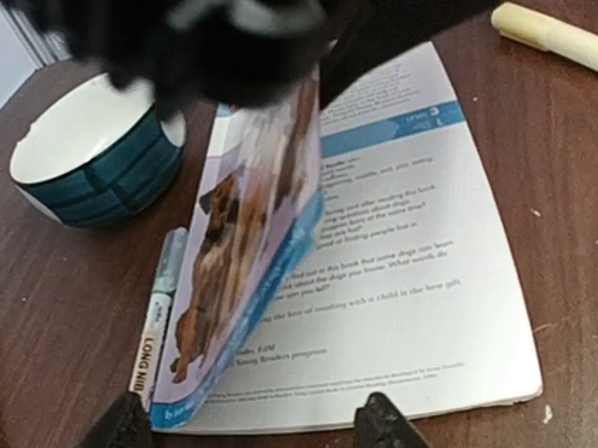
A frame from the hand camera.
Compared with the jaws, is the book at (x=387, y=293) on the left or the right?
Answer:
Right
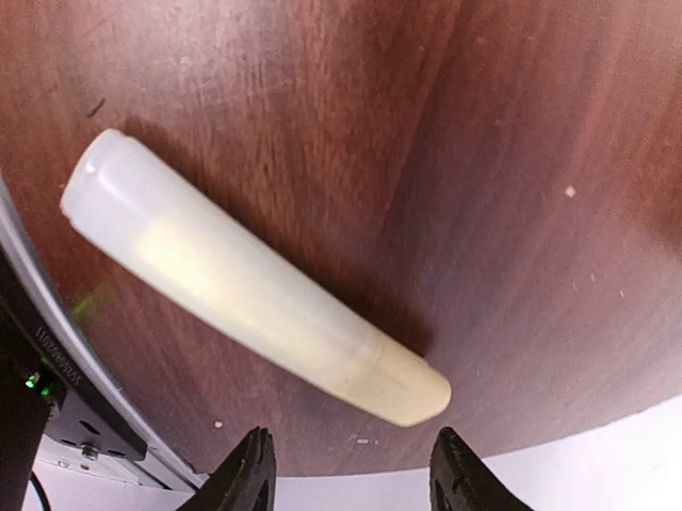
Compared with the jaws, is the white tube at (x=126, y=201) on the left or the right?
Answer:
Left
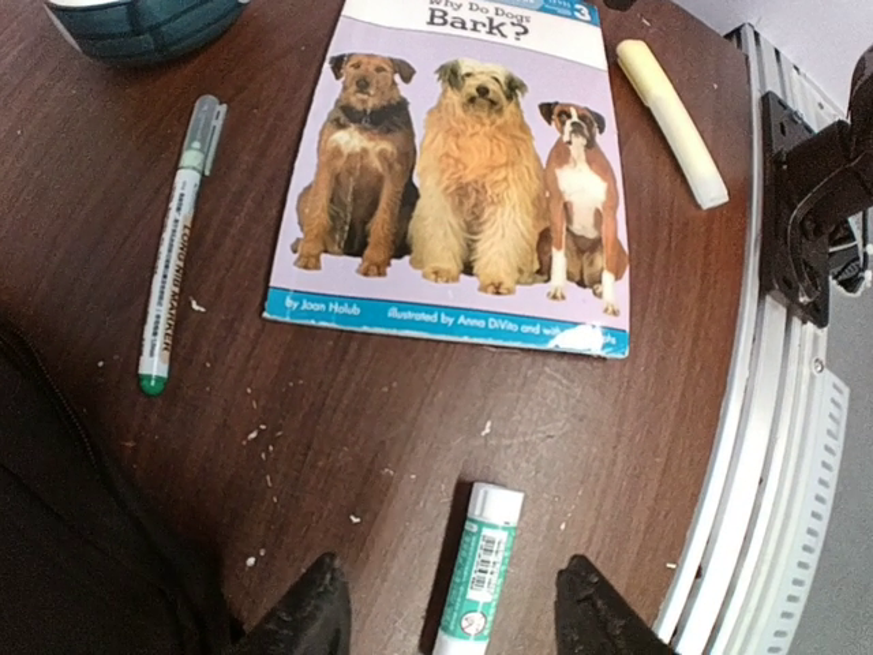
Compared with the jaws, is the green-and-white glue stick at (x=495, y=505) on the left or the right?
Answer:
Right
